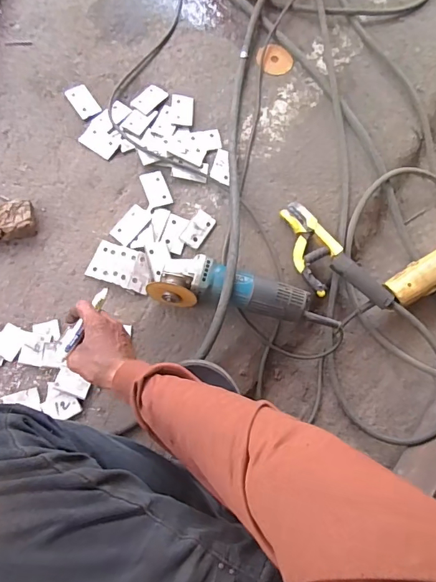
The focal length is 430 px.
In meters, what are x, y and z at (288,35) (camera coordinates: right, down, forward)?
(0.146, -0.531, 0.925)

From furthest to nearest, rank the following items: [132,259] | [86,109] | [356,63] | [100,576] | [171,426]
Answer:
1. [356,63]
2. [86,109]
3. [132,259]
4. [171,426]
5. [100,576]

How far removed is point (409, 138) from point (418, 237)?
208 mm

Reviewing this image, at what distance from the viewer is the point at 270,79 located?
35.29 inches

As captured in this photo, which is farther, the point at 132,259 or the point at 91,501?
the point at 132,259

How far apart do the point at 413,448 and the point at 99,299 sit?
0.581 meters

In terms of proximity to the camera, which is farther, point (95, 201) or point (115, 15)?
point (115, 15)

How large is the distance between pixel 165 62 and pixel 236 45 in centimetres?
15.3

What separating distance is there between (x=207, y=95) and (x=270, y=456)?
725 mm

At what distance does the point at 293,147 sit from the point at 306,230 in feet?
0.615

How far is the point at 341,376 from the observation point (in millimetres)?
792

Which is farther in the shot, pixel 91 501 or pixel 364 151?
pixel 364 151

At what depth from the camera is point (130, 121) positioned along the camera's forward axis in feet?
2.677

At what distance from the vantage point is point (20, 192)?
76.9 cm

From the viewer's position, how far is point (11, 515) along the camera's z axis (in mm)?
322

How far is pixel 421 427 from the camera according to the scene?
75.2cm

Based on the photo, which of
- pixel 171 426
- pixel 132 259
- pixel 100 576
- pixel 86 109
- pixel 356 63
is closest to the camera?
pixel 100 576

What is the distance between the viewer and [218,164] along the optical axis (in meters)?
0.818

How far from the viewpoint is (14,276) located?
71.8 cm

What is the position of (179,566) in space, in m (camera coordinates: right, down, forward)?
(-0.033, 0.234, 0.358)

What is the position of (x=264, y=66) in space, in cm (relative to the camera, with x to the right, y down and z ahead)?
(9.3, -45.3, 89.9)

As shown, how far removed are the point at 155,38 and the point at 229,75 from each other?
0.558ft

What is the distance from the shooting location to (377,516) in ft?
0.871
